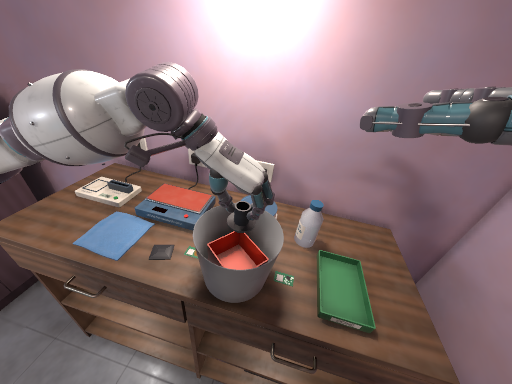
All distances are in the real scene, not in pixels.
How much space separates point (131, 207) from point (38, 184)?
1045mm

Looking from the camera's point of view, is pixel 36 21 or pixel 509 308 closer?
pixel 509 308

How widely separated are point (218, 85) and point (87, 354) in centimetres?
140.9

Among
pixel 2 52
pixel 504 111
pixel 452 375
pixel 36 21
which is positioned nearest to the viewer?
pixel 504 111

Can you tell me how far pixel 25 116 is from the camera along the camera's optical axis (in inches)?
11.16

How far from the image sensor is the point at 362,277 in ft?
1.94

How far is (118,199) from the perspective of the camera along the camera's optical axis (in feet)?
2.43

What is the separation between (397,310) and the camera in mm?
546

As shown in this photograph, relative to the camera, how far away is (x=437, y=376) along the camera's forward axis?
43.5cm

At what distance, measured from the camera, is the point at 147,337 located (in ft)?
3.35

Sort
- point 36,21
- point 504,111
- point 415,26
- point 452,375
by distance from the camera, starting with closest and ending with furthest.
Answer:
point 504,111 → point 452,375 → point 415,26 → point 36,21

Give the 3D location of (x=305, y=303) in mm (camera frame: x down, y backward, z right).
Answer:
(295, -532, 131)

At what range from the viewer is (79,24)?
0.70 meters

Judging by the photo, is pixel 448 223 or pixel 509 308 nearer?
pixel 509 308

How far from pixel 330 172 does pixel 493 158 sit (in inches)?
18.56

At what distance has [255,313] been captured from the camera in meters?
0.50

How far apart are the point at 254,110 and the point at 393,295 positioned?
0.72 m

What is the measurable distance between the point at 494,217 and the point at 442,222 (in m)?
0.13

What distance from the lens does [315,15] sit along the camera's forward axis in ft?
1.78

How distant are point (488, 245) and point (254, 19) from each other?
1044 millimetres

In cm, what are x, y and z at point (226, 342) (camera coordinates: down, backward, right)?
(60.5, -81.0, -11.9)

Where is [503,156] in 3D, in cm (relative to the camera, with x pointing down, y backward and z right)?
(-10.8, -61.0, 75.1)
